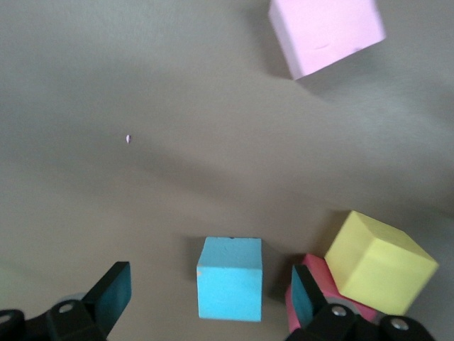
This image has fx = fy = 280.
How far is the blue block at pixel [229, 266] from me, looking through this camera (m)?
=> Approx. 0.253 metres
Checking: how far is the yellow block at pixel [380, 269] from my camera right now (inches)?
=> Approx. 9.3 inches
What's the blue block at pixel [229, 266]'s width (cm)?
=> Approx. 6.0 centimetres
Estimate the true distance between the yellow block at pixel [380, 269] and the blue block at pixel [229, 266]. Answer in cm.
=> Approx. 13.2 centimetres
